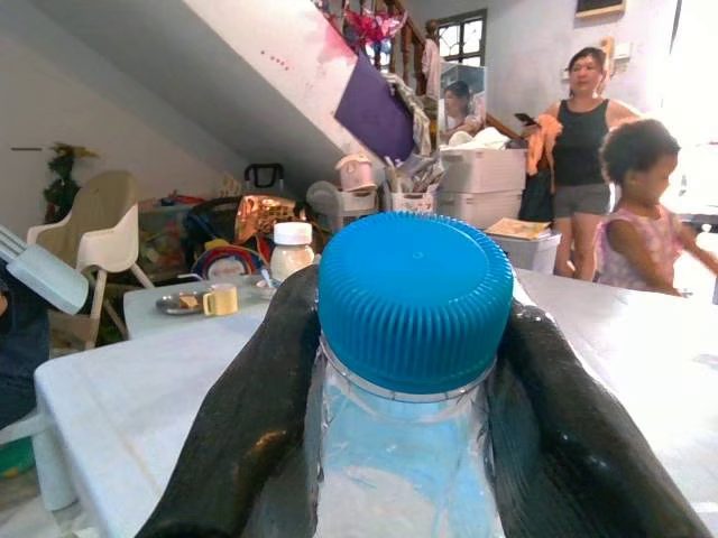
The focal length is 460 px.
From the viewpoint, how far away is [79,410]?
1.303 feet

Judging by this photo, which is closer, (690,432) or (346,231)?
(346,231)

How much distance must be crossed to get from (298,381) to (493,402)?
34mm

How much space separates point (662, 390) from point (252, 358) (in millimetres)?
506

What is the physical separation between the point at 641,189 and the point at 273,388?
1.425 metres

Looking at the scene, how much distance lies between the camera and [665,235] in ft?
4.123

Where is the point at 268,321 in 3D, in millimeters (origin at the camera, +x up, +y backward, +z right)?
(-9, -75, -15)

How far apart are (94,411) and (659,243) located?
4.503ft

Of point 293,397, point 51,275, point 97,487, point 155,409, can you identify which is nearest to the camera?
point 293,397

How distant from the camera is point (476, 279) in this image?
68 millimetres

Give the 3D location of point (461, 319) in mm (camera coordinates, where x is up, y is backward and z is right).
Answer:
(-8, -64, 14)

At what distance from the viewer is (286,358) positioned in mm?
65

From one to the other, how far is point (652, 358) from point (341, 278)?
57.5 cm

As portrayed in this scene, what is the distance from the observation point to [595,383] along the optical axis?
0.210ft

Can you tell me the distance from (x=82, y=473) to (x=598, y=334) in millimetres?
573

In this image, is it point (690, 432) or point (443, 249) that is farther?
point (690, 432)

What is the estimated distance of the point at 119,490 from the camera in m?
0.304

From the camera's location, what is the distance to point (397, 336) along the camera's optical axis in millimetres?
63

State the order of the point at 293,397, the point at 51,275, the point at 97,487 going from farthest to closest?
the point at 51,275 → the point at 97,487 → the point at 293,397

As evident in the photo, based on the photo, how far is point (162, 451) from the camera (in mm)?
344

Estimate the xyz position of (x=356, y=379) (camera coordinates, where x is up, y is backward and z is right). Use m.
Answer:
(-0.018, -0.070, 0.000)

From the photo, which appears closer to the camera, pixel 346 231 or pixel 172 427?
pixel 346 231

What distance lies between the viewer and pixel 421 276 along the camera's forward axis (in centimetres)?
6.8
